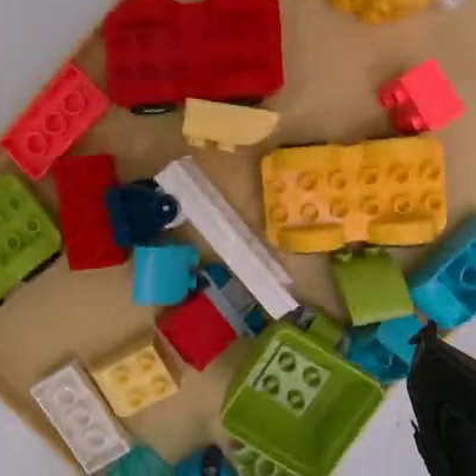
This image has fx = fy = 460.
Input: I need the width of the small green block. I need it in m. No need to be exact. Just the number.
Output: 0.03
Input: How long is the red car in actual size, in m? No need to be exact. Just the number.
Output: 0.09
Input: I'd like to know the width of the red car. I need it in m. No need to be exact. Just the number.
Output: 0.05
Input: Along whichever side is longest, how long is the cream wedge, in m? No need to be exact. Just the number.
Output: 0.05
